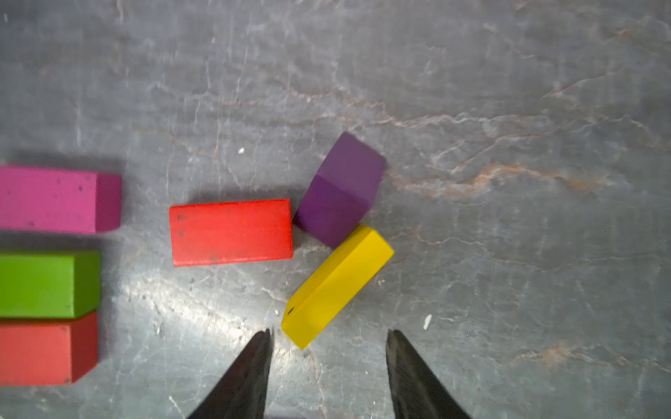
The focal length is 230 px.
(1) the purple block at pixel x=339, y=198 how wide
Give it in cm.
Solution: About 2.9 cm.
